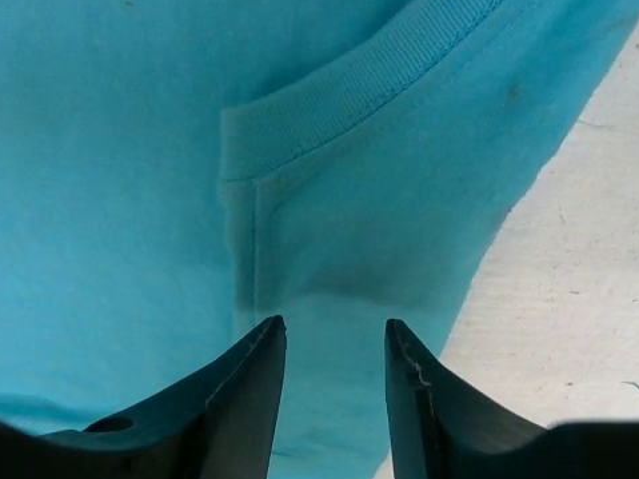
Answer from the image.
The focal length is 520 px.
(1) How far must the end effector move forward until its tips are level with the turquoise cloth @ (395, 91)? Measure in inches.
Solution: 1.2
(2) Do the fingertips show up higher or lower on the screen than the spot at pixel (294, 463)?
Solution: higher
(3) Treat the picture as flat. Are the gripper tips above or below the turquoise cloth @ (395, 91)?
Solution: below
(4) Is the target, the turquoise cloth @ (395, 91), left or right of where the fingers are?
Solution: right
